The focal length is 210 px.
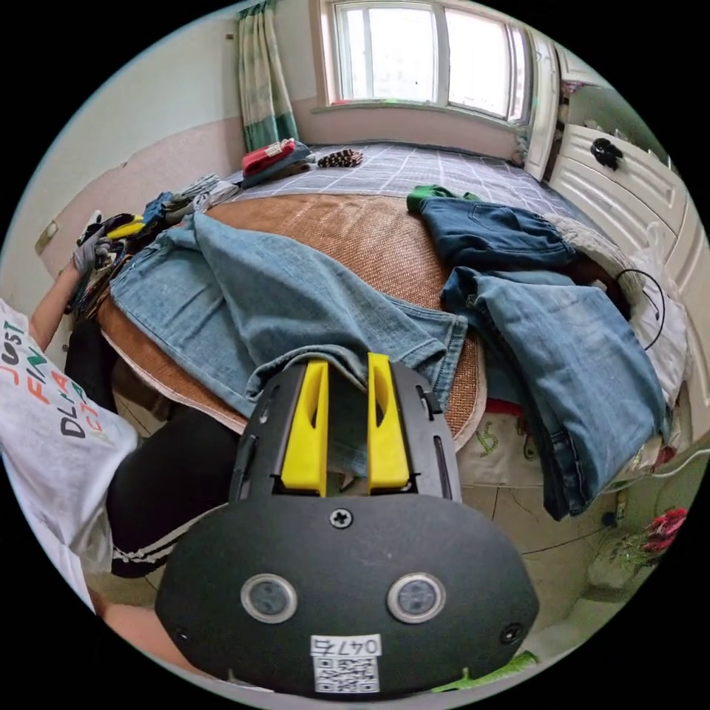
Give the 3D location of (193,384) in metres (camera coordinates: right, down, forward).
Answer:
(-0.316, 0.041, 0.326)

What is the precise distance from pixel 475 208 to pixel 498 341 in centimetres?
46.9

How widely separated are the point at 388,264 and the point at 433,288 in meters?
0.126

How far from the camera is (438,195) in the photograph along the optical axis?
548mm

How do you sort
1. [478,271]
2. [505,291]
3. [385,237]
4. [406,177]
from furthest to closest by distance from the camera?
[406,177] > [385,237] > [478,271] > [505,291]

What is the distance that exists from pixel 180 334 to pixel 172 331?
0.131 ft

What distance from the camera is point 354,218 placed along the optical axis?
0.593 metres

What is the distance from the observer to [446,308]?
1.238 ft

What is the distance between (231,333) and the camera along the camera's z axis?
36.8cm

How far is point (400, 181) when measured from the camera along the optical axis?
2.627 ft

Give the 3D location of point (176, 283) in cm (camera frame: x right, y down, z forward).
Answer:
(-56.1, -24.6, 47.2)

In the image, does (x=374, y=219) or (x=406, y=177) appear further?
(x=406, y=177)

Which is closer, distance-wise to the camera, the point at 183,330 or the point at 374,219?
the point at 183,330

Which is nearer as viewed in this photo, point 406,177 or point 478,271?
point 478,271

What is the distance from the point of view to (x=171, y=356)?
13.87 inches

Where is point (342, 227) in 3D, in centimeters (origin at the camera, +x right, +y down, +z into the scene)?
(-4.8, -41.9, 56.7)

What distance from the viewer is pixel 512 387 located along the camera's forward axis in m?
0.292

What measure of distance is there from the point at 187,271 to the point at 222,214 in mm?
531

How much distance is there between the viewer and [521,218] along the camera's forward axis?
1.386 feet

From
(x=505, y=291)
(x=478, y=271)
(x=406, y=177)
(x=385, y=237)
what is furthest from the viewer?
(x=406, y=177)

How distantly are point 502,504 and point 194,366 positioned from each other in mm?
1281

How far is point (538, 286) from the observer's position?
334 mm

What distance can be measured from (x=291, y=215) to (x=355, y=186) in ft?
1.255
